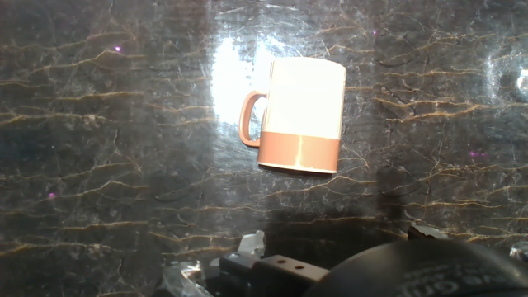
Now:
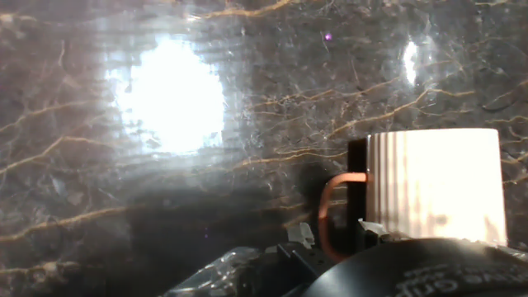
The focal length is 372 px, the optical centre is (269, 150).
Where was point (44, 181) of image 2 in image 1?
[93, 72]
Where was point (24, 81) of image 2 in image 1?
[90, 18]
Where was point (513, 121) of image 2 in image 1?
[407, 75]
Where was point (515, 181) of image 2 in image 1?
[401, 120]
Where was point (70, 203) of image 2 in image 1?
[104, 86]
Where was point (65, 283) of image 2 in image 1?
[96, 128]
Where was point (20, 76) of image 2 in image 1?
[89, 16]
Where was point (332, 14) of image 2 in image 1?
out of view
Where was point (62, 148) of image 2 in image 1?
[104, 56]
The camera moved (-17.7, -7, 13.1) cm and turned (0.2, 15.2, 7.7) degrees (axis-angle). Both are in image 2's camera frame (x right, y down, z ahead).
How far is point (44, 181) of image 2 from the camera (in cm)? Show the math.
Match in image 1: (93, 72)
Lens distortion: small
With the camera's turn undone = (93, 72) rotated by (-0.2, -15.2, -7.7) degrees = (-60, 95)
Parallax in x = -60 - 44 = -104 px
Pixels from centre = -60 - 269 = -329 px
Depth = (focal length * move right - pixels from centre * move ahead) / parallax = (372 * (-17.7) - (-329) * 13.1) / (-104) = (-6584.4 - (-4309.9)) / (-104) = -2274.5 / (-104) = 21.9 cm
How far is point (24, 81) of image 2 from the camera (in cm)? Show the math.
Match in image 1: (90, 18)
Lens distortion: small
With the camera's turn undone = (90, 18) rotated by (-0.2, -15.2, -7.7) degrees = (-74, 31)
Parallax in x = -74 - 24 = -98 px
Pixels from centre = -74 - 269 = -343 px
Depth = (focal length * move right - pixels from centre * move ahead) / parallax = (372 * (-17.7) - (-343) * 13.1) / (-98) = (-6584.4 - (-4493.3)) / (-98) = -2091.1 / (-98) = 21.3 cm
